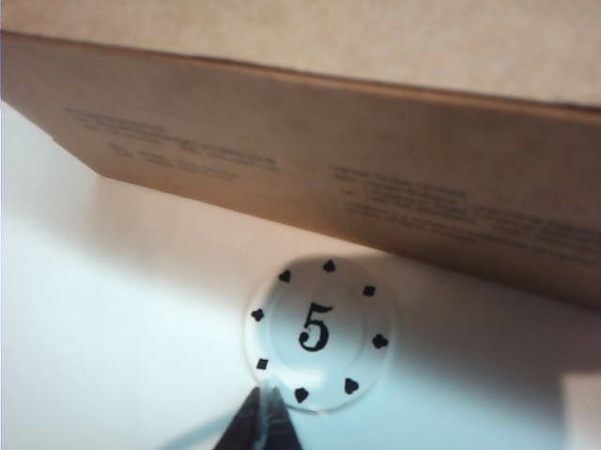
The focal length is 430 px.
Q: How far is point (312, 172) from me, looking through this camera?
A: 7.4 centimeters
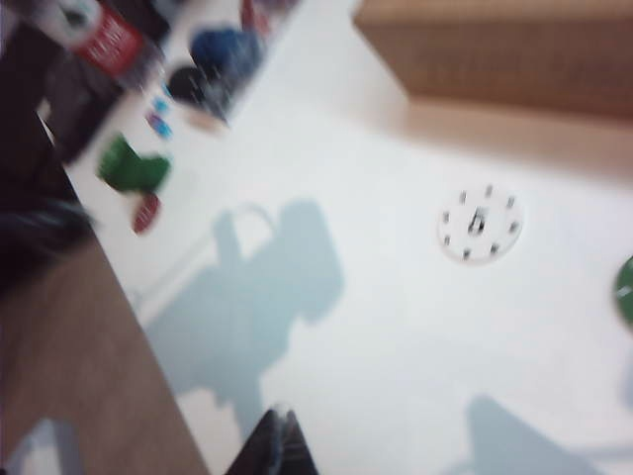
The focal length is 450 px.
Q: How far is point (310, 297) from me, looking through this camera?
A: 25.8 centimeters
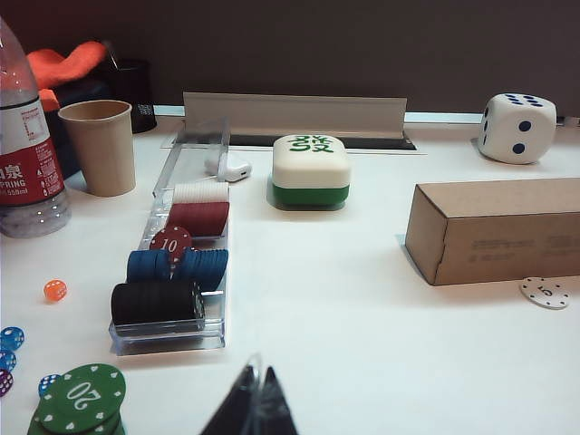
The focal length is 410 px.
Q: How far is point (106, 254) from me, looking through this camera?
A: 38.6 centimeters
